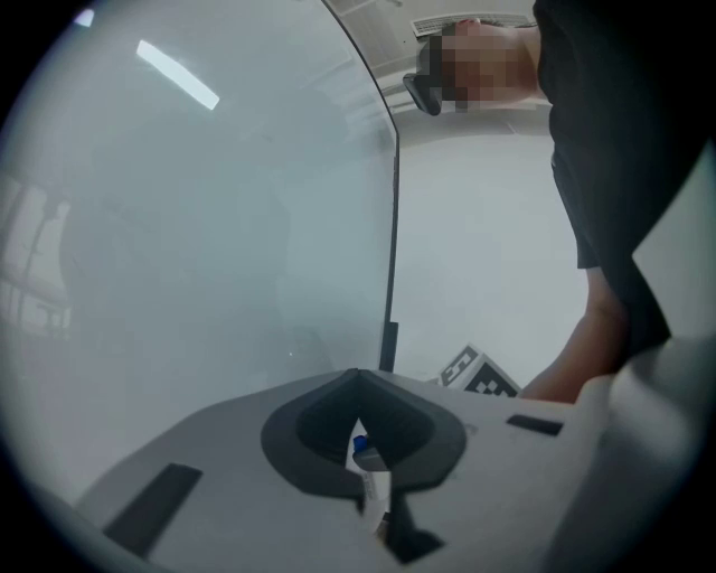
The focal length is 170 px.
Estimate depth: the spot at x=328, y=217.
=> about 0.148 metres
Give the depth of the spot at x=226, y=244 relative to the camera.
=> about 0.073 metres
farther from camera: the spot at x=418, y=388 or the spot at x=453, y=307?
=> the spot at x=453, y=307
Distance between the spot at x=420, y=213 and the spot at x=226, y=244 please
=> about 1.026 metres
